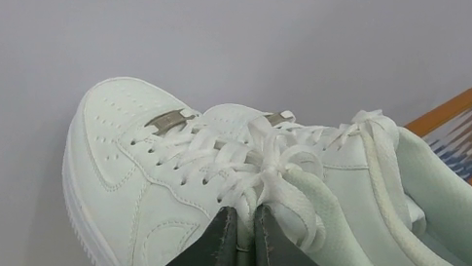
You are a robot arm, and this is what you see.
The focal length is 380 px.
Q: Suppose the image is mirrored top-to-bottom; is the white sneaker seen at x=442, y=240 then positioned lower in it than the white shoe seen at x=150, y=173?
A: no
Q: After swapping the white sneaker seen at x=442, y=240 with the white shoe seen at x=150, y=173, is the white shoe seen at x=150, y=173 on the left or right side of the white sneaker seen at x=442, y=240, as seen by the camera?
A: right
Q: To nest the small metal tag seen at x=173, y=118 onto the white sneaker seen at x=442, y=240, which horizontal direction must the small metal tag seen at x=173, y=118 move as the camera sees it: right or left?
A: right
